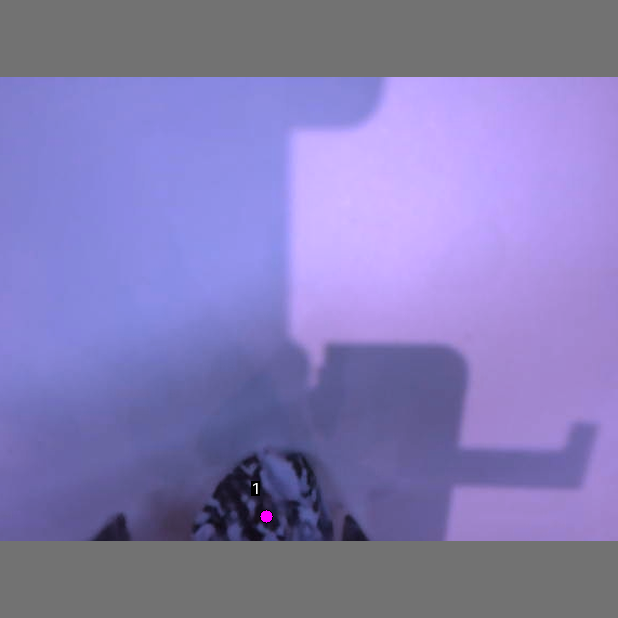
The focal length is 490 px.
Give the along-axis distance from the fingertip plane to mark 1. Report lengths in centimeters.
0.6 centimetres.
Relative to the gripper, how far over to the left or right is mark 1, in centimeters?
Right: 0.6 centimetres.
